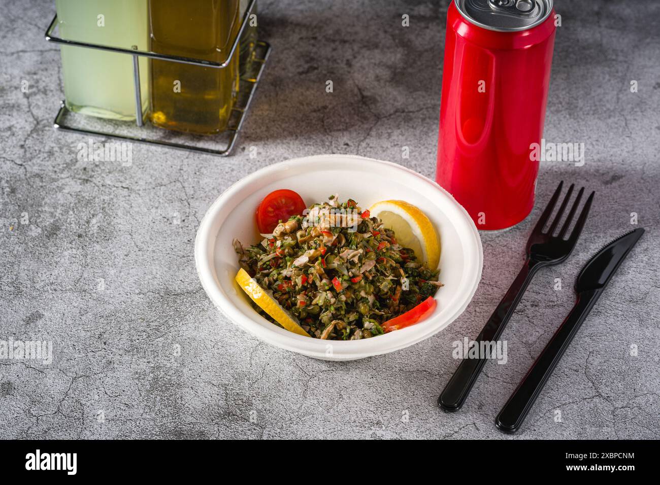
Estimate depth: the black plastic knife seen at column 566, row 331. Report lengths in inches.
26.8 inches
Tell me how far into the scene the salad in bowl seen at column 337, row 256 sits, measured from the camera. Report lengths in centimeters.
65.4 centimeters
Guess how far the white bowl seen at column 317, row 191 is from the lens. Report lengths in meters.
0.714 meters
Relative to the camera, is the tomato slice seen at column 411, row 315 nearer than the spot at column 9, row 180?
yes
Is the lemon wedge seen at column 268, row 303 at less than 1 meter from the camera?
yes
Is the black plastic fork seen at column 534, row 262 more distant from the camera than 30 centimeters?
yes
